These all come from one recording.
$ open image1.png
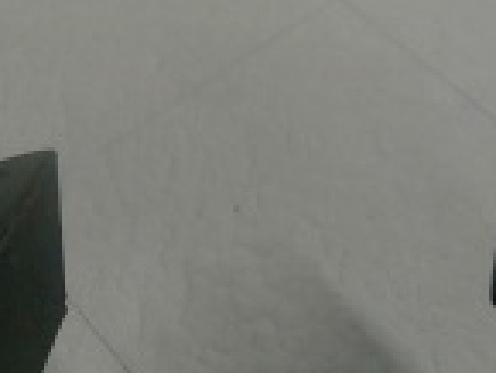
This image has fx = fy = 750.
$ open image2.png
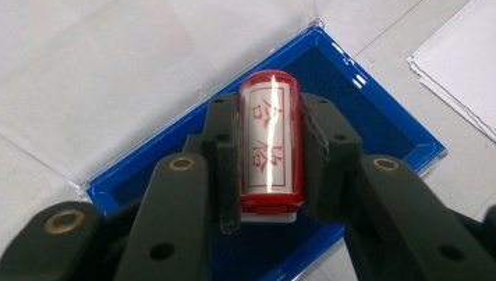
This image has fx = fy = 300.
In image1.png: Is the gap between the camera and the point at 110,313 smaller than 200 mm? yep
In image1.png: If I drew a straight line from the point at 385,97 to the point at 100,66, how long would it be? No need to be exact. 60 mm
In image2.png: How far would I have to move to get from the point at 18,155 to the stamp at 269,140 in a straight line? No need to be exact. 134 mm
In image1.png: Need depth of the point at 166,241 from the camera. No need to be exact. 133 mm
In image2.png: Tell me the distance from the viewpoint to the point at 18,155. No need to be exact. 152 mm
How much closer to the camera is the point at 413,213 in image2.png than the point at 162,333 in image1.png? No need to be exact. 63 mm
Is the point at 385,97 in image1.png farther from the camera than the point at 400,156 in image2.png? yep
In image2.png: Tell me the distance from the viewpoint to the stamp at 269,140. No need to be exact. 100 mm
